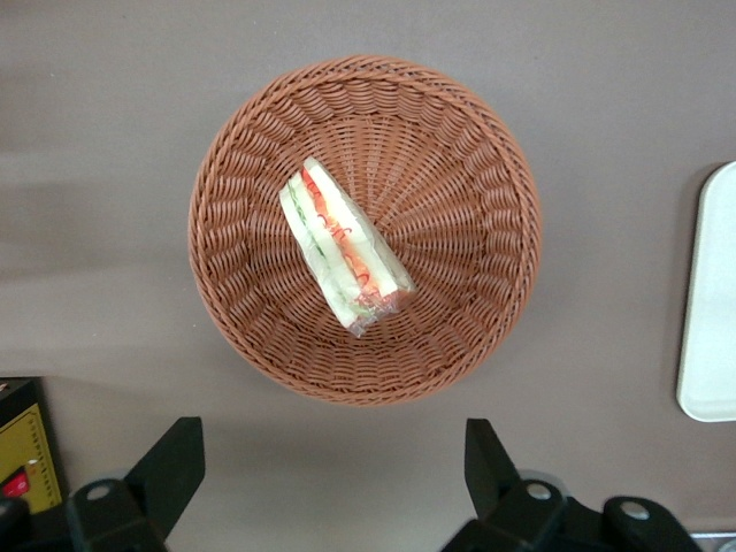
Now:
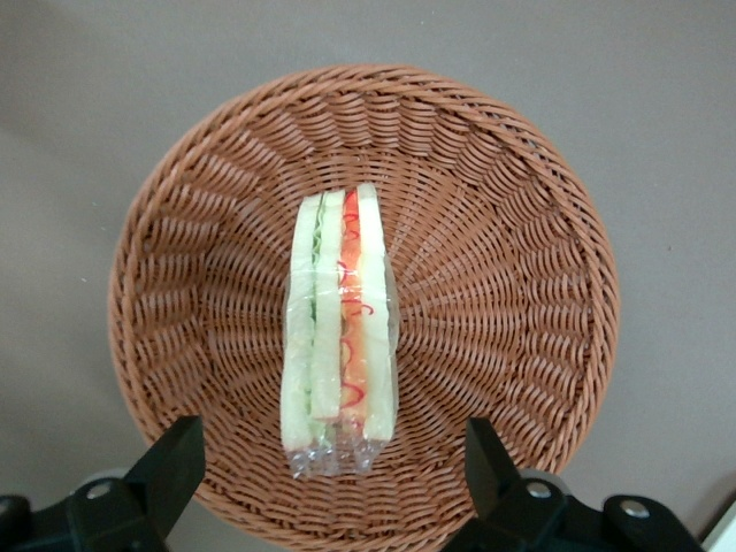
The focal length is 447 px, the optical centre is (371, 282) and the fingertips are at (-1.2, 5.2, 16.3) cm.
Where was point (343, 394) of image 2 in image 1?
[358, 282]
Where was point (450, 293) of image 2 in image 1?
[420, 203]
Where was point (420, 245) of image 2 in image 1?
[388, 173]
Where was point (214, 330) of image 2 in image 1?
[284, 305]
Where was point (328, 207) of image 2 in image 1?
[295, 188]
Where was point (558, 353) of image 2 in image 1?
[505, 224]
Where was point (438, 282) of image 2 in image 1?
[408, 195]
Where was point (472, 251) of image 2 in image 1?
[426, 167]
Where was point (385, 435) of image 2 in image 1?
[393, 287]
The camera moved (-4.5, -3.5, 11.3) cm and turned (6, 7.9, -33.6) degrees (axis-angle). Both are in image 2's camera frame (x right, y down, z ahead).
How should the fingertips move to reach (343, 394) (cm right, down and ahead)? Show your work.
Match in image 1: (358, 282)
Lens distortion: small
Without the rotation = (358, 282) rotated by (-6, -7.9, 33.6) degrees = (288, 302)
Shift in y = 302 - 394 = -92 px
Pixels from centre = 302 - 282 = 20 px
Depth = (focal length × move down - pixels from centre × move ahead) / shift = (447 × (-3.5) - 20 × 11.3) / (-92) = (-1564.5 - 226) / (-92) = -1790.5 / (-92) = 19.5 cm
Right of the camera = (x - centre x) × depth / focal length = (343 - 371) × 19.5 / 447 = -1.2 cm
Down from the camera = (y - centre y) × depth / focal length = (394 - 282) × 19.5 / 447 = 4.9 cm
Offset = (right, down, depth) - fingertips = (-1.2, 4.9, 19.5) - (-1.2, 5.2, 16.3) = (0.0, -0.3, 3.2) cm
Would the fingertips close on that exact spot? no
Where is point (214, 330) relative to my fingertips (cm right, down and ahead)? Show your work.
Match in image 1: (284, 305)
Lens distortion: small
Without the rotation = (284, 305) rotated by (-6, -7.9, 33.6) degrees = (209, 279)
Shift in y = 279 - 330 = -51 px
Pixels from centre = 279 - 282 = -3 px
Depth = (focal length × move down - pixels from centre × move ahead) / shift = (447 × (-3.5) - (-3) × 11.3) / (-51) = (-1564.5 - (-33.9)) / (-51) = -1530.6 / (-51) = 30.0 cm
Right of the camera = (x - centre x) × depth / focal length = (214 - 371) × 30.0 / 447 = -10.5 cm
Down from the camera = (y - centre y) × depth / focal length = (330 - 282) × 30.0 / 447 = 3.2 cm
Offset = (right, down, depth) - fingertips = (-10.5, 3.2, 30.0) - (-1.2, 5.2, 16.3) = (-9.3, -2.0, 13.7) cm
Would the fingertips close on that exact spot? no
